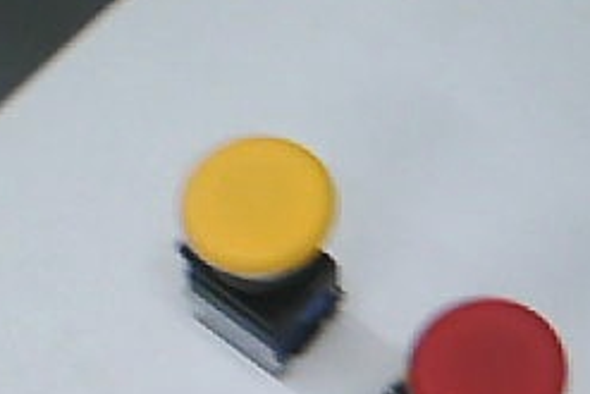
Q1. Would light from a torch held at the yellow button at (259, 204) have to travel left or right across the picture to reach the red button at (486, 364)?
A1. Right.

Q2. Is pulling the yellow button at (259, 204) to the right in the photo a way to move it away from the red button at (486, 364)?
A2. No.

